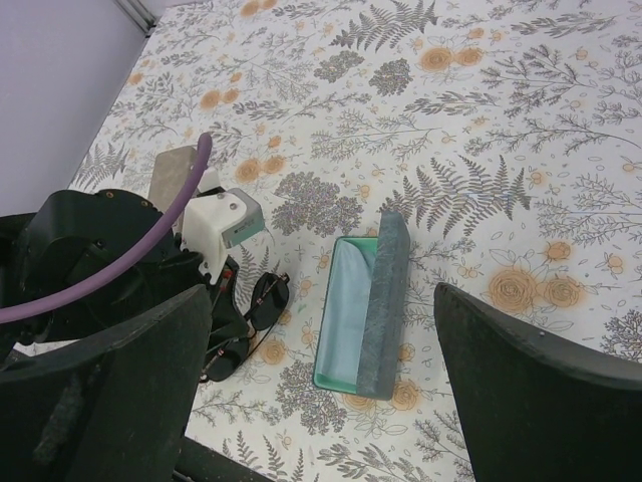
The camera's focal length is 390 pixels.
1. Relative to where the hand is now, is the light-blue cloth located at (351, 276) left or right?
In the photo, the light-blue cloth located at (351, 276) is found to the right of the gripper.
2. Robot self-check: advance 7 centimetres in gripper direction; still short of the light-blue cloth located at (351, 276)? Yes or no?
yes
